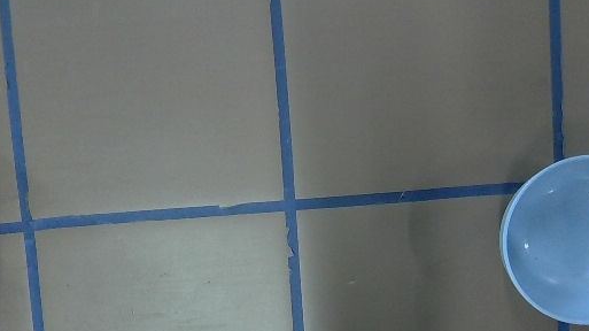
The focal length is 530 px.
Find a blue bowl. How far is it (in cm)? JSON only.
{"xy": [580, 233], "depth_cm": 46.7}
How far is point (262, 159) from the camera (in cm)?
47.6
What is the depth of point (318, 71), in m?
0.47
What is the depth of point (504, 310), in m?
0.48
